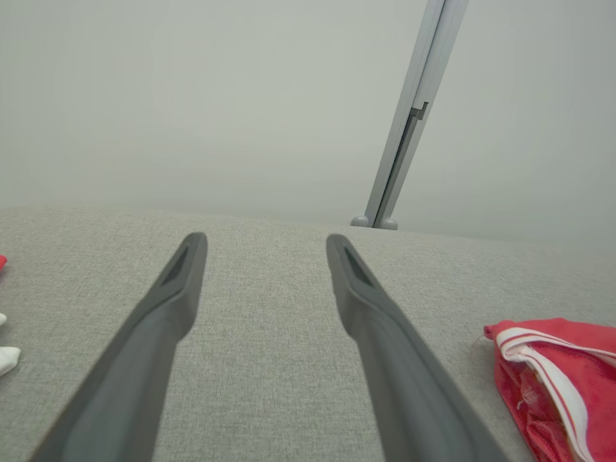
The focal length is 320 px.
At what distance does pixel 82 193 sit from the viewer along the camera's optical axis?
651 mm

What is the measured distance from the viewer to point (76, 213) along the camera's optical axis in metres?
0.353

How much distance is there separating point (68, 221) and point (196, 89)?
1.165 ft

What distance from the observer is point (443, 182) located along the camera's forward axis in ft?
2.373

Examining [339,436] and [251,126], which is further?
[251,126]

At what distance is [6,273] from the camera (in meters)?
0.245

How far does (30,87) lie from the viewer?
20.81 inches

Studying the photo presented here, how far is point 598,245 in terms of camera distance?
2.759 feet

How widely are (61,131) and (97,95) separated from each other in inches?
4.51

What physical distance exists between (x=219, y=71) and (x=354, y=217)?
42.0cm

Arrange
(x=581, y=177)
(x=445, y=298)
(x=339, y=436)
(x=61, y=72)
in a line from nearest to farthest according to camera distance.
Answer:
(x=339, y=436), (x=445, y=298), (x=61, y=72), (x=581, y=177)

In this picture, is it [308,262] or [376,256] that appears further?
[376,256]

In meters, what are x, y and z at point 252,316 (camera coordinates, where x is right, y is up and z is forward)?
(-0.045, -0.068, 0.251)

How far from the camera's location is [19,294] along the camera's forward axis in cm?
22.6

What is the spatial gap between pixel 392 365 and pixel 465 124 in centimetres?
70.8

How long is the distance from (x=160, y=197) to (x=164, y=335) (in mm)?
681

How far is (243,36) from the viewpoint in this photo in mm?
535

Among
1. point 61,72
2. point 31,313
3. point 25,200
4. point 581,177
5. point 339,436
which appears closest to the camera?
point 339,436

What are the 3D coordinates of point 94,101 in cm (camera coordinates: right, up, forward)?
(-41.4, 25.2, 55.8)

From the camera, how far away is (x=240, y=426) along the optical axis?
0.179 m

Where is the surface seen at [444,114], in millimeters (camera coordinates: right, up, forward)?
(272, 233, 646)

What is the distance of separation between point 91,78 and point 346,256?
0.677m

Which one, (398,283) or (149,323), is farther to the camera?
(398,283)
